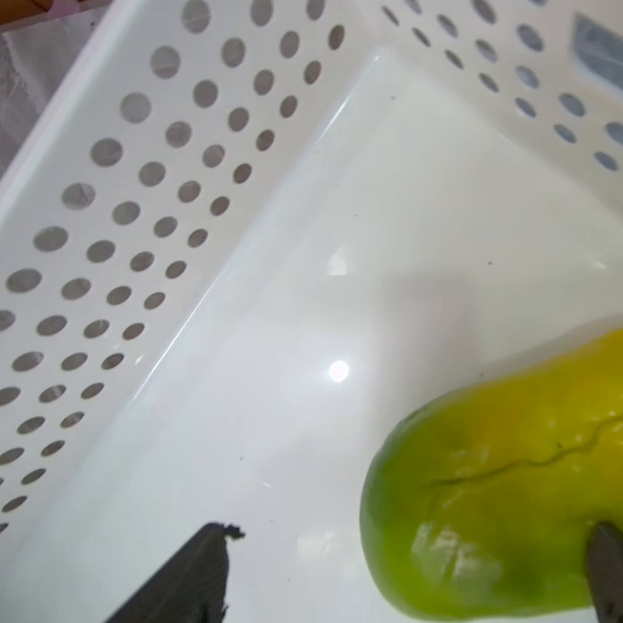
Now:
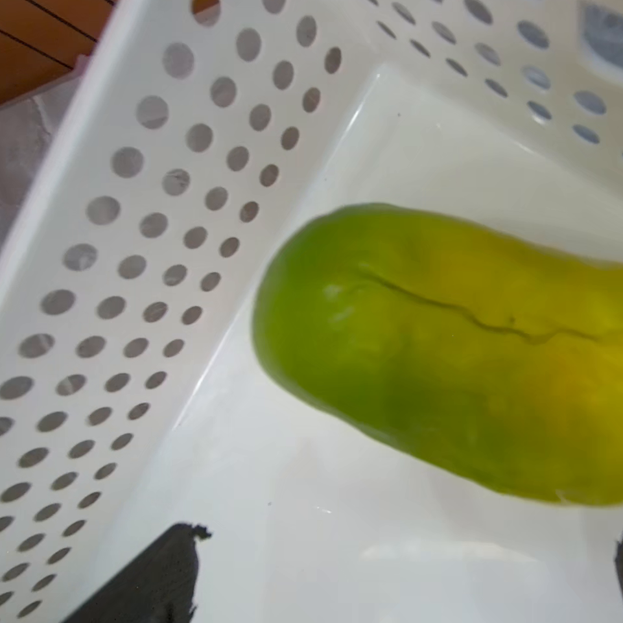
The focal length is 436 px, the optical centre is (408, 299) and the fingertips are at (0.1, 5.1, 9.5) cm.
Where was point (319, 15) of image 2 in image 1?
out of view
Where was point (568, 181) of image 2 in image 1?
[540, 175]
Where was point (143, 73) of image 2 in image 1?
[157, 29]
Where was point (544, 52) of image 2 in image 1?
[538, 55]
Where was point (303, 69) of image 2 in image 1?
[308, 41]
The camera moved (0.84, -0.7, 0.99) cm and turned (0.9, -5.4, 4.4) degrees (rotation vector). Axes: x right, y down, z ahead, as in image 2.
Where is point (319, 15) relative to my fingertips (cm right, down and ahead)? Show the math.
Same point in image 1: out of view, so can't triangulate
Estimated depth ≈ 13.0 cm
Right of the camera ≈ -2.6 cm
Down from the camera ≈ -7.9 cm
From the fingertips = (right, down, depth) − fingertips = (-2.6, -7.9, 13.0) − (0.1, 5.1, 9.5) = (-2.7, -13.0, 3.5) cm
If I closed now, would that point be between the fingertips? no
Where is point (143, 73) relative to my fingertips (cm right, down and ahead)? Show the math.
Same point in image 1: (157, 29)
Lens distortion: small
With the camera's turn undone = (157, 29) rotated by (-0.9, 5.4, -4.4) degrees = (193, 69)
Parallax in x = 193 − 143 = 50 px
Pixels from centre = 193 − 408 = -215 px
Depth = (focal length × move right − pixels from centre × move ahead) / parallax = (436 × 0.84 − (-215) × 0.99) / 50 = (366.24 − (-212.85)) / 50 = 579.09 / 50 = 11.6 cm
Right of the camera ≈ -7.0 cm
Down from the camera ≈ -5.6 cm
From the fingertips = (right, down, depth) − fingertips = (-7.0, -5.6, 11.6) − (0.1, 5.1, 9.5) = (-7.1, -10.7, 2.1) cm
If I closed now, would that point be between the fingertips? no
